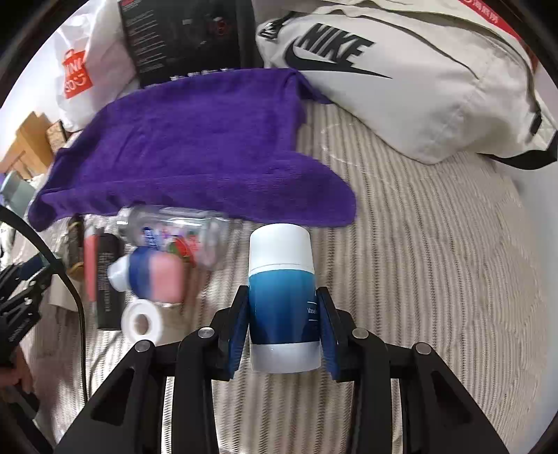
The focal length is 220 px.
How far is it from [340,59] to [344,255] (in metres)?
0.192

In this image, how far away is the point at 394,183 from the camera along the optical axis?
171 mm

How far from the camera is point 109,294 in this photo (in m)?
0.116

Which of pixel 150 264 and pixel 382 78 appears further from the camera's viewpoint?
pixel 382 78

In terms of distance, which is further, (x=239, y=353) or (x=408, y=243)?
(x=408, y=243)

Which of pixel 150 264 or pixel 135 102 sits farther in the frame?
pixel 135 102

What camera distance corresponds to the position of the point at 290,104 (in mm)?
168

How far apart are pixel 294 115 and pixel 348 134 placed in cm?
7.3

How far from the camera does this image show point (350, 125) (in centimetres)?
21.1

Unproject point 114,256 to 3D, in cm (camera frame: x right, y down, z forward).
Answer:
(-13.5, 1.5, 13.3)

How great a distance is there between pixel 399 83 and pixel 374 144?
7.4 centimetres

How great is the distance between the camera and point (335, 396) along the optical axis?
0.099m

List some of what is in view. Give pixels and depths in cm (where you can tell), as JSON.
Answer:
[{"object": "tape roll", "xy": [143, 323], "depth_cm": 9.5}, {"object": "clear bottle", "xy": [174, 234]}]

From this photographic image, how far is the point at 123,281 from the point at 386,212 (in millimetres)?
201

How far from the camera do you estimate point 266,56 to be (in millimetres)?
232

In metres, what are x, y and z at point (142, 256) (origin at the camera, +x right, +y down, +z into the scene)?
(-0.085, 0.011, 0.110)

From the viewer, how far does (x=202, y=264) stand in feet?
0.417

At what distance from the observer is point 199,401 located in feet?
0.147
